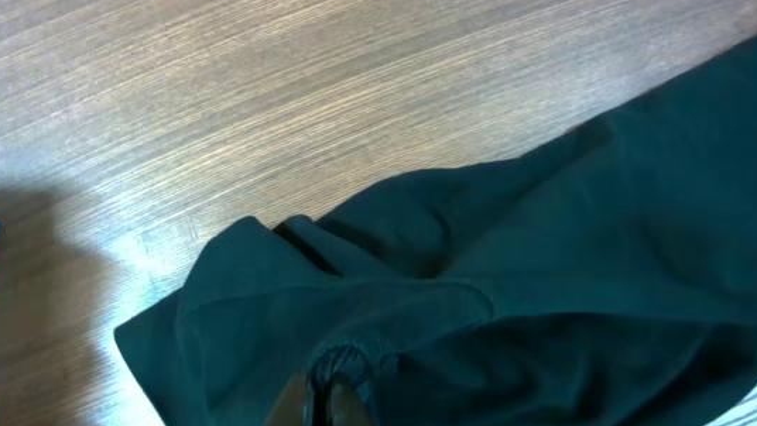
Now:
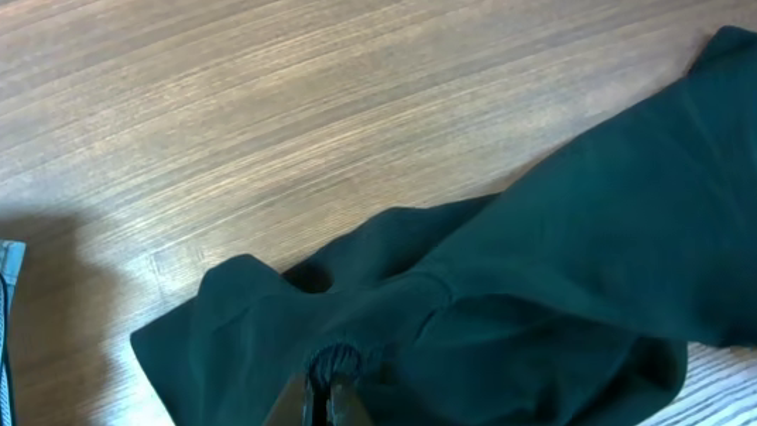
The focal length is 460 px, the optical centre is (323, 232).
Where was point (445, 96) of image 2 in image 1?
[478, 46]
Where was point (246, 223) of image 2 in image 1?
[245, 198]
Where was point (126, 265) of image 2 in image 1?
[111, 246]
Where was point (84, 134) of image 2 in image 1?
[59, 95]
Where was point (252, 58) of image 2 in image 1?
[250, 2]
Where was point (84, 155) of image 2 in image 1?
[60, 120]
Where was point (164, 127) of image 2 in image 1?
[150, 86]
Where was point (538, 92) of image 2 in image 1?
[590, 40]
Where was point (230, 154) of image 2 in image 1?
[227, 117]
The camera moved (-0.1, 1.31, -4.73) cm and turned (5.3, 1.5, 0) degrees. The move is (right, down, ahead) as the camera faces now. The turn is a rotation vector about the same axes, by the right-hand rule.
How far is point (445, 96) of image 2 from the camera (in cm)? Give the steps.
Match in image 1: (478, 46)
Lens distortion: small
Corrected for the turn = (478, 46) rotated by (-5.3, -1.5, 0) degrees = (460, 95)
Parallax in x = 460 − 445 = 15 px
Pixels from centre = 460 − 323 = 137 px
Depth = (focal length × move right − pixels from centre × move ahead) / parallax = (460 × (-0.1) − 137 × (-4.73)) / 15 = (-46 − (-648.01)) / 15 = 602.01 / 15 = 40.1 cm
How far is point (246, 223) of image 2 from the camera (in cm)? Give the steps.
Match in image 1: (245, 198)
Lens distortion: small
Corrected for the turn = (245, 198) rotated by (-5.3, -1.5, 0) degrees = (233, 241)
Parallax in y = 241 − 223 = 18 px
Pixels from centre = 241 − 232 = 9 px
Depth = (focal length × move down − pixels from centre × move ahead) / parallax = (460 × 1.31 − 9 × (-4.73)) / 18 = (602.6 − (-42.57)) / 18 = 645.17 / 18 = 35.8 cm
